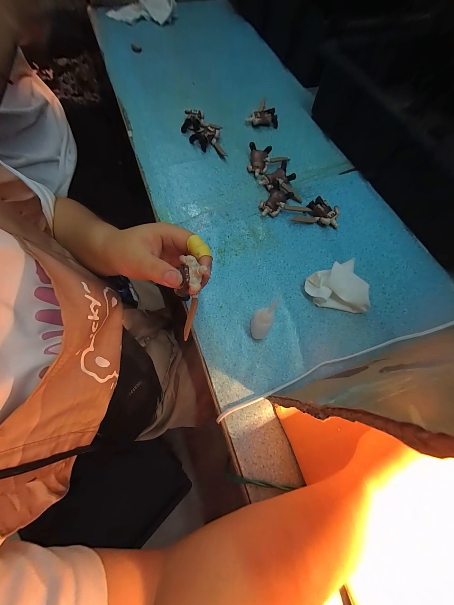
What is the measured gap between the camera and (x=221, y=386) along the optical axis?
10.55 inches

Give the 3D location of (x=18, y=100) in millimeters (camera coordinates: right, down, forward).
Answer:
(-469, -449, 497)

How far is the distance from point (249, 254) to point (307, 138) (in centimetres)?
29.2

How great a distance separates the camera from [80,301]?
218mm

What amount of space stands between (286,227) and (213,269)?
0.14 metres

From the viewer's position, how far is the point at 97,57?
820 millimetres

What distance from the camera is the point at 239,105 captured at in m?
0.49

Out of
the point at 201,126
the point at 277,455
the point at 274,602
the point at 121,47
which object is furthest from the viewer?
the point at 121,47

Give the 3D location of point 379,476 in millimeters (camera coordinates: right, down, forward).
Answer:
(132, 151, 179)

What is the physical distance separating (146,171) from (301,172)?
28.0 centimetres

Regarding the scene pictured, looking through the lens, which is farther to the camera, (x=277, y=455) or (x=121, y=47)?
(x=121, y=47)

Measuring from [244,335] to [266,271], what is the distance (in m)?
0.11

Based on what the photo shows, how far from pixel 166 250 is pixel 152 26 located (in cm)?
74.9

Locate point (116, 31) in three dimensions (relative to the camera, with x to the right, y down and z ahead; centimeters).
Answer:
(-26.6, -64.3, 54.6)

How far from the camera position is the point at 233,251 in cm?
34.5

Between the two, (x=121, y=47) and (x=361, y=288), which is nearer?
(x=361, y=288)

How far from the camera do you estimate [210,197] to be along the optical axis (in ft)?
1.25

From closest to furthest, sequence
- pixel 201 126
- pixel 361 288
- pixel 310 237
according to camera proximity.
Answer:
pixel 361 288, pixel 310 237, pixel 201 126

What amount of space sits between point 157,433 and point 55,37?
1.45 metres

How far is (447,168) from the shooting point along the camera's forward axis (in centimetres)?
43.2

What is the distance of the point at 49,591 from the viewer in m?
0.12

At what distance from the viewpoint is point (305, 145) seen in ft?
1.43

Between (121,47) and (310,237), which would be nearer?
(310,237)
